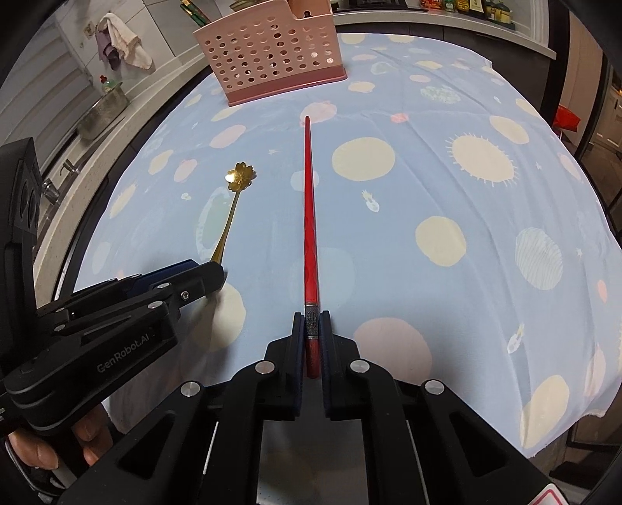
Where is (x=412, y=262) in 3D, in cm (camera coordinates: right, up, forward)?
(5.8, -0.1, 13.1)

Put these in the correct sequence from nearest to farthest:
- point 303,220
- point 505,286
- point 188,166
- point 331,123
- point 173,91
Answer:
point 505,286 → point 303,220 → point 331,123 → point 188,166 → point 173,91

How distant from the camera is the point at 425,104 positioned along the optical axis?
0.655ft

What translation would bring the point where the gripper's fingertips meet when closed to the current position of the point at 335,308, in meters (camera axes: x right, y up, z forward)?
(0.011, 0.011, 0.001)

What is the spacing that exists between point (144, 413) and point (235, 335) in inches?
4.26

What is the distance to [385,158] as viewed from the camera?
173 millimetres

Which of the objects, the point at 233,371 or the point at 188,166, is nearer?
the point at 233,371

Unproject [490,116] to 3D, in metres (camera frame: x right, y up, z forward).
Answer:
(0.197, 0.161, 0.176)

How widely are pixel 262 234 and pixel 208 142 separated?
0.185 metres

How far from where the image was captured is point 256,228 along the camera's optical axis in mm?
170

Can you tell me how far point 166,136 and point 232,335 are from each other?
0.384 meters

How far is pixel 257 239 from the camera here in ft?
0.543

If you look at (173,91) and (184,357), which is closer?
(184,357)

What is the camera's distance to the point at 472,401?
0.088 meters

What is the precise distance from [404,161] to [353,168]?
0.041m

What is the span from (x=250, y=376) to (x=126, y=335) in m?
0.046

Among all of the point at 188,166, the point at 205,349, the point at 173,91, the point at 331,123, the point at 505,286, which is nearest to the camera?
the point at 505,286

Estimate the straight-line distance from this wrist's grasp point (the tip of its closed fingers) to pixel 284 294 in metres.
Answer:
0.027

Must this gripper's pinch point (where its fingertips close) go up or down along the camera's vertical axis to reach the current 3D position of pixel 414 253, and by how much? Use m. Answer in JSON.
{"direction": "up", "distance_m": 0.041}

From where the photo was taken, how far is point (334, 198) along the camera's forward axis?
0.166 metres

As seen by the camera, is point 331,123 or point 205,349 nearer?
point 205,349

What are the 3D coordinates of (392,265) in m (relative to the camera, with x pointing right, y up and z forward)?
(0.046, -0.003, 0.134)

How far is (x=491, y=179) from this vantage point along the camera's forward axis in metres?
0.142

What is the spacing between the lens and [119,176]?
1.153 ft

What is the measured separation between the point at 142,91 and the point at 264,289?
43.74 inches

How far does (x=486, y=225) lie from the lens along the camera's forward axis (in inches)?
5.06

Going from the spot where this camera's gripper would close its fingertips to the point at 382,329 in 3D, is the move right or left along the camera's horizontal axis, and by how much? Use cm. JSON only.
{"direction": "right", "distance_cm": 3.5}
